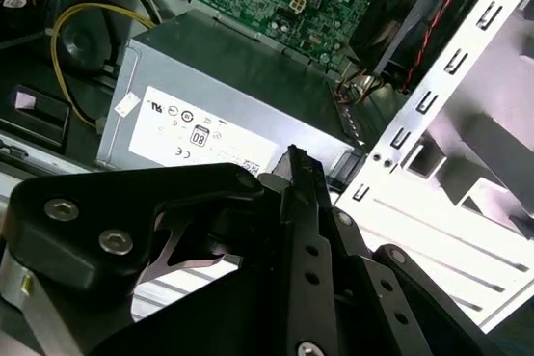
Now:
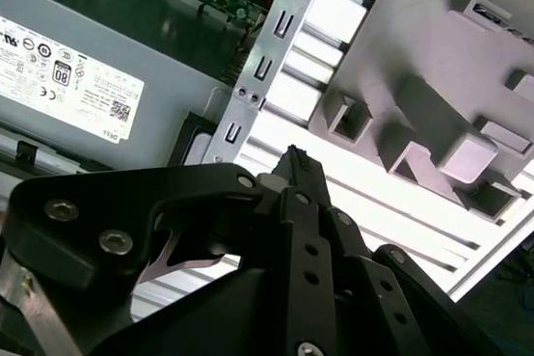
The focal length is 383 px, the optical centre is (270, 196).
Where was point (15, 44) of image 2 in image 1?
[161, 111]
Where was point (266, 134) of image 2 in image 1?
hidden
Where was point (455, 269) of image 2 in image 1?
[502, 290]
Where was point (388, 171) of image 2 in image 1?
[456, 204]
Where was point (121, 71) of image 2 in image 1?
[257, 135]
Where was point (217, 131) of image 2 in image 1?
[346, 191]
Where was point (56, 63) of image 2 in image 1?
[196, 127]
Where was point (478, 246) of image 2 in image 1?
[527, 269]
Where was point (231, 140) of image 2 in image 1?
[358, 198]
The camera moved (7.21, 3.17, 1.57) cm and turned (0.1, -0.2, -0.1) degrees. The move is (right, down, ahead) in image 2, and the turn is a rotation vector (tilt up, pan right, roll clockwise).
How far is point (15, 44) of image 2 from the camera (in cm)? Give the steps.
Match in image 1: (161, 111)
Lens distortion: small
With the camera's turn undone = (161, 111) rotated by (-0.1, 0.2, 0.1) degrees = (163, 112)
Disparity in x = 163 - 15 = 148 px
Pixels from centre = 163 - 270 = -107 px
Depth = (focal length * move right - pixels from centre * move ahead) / disparity = (383 * 7.21 - (-107) * 1.57) / 148 = (2761.43 - (-167.99)) / 148 = 2929.42 / 148 = 19.8 cm
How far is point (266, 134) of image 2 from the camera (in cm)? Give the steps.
Match in image 1: hidden, so can't triangulate
Depth ~ 38.5 cm
